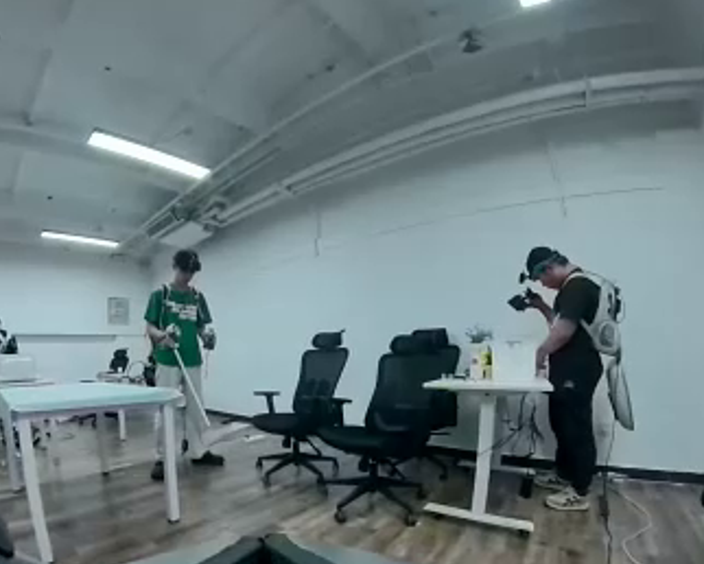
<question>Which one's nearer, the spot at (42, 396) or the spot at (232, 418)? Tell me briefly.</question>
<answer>Closer: the spot at (42, 396)</answer>
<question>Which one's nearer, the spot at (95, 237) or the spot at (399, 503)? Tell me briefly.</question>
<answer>Closer: the spot at (399, 503)</answer>
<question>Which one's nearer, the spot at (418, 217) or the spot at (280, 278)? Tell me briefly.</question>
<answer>Closer: the spot at (418, 217)</answer>
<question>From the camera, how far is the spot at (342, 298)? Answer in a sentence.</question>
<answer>I'd say 3.64 metres.</answer>
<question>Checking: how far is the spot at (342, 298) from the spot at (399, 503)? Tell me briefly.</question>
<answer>2.34 metres</answer>
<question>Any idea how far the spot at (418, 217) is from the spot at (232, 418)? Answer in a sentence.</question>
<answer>My estimate is 3.49 metres.</answer>
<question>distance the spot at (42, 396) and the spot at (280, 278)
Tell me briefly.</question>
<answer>Roughly 3.21 metres in a straight line.</answer>
